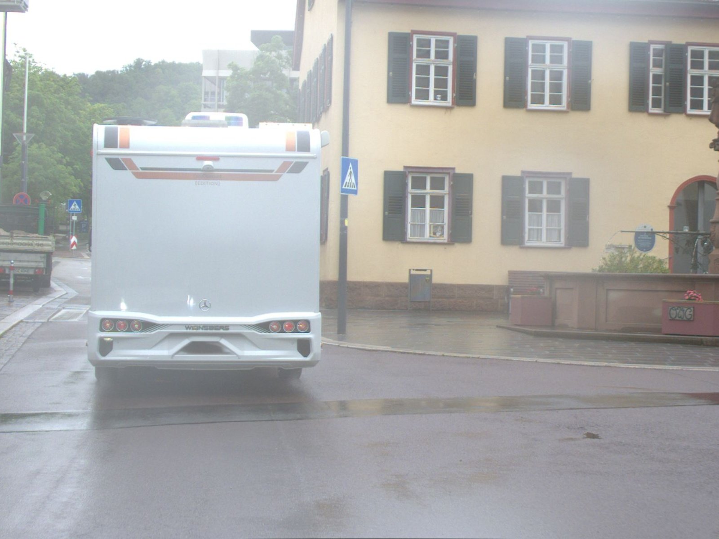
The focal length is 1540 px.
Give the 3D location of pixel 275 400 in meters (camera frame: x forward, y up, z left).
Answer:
(14.48, -1.23, 0.79)

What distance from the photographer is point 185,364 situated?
1439cm

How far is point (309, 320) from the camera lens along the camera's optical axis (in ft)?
47.8

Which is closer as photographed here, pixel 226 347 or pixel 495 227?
pixel 226 347

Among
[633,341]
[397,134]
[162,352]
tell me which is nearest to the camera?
[162,352]

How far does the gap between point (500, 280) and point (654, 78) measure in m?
5.77

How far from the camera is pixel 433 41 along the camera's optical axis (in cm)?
3937

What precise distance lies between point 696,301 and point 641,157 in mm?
12156

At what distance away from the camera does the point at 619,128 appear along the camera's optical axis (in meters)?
34.7

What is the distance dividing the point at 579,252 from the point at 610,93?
3644mm

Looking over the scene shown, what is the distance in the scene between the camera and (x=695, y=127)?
114 ft

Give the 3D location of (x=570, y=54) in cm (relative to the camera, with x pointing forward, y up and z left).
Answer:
(3470, 483, -477)

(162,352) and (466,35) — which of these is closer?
(162,352)

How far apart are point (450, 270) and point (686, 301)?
1153cm

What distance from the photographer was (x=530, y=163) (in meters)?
34.5

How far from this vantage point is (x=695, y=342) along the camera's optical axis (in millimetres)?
22655

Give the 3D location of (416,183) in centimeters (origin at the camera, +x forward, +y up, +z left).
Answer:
(3417, 190, -126)

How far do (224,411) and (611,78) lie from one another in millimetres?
22126

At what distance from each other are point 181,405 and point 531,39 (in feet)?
71.5

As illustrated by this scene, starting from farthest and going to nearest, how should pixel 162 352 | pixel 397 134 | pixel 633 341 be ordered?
pixel 397 134
pixel 633 341
pixel 162 352

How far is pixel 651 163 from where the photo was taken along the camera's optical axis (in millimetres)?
34781

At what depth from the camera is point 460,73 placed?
3443 centimetres
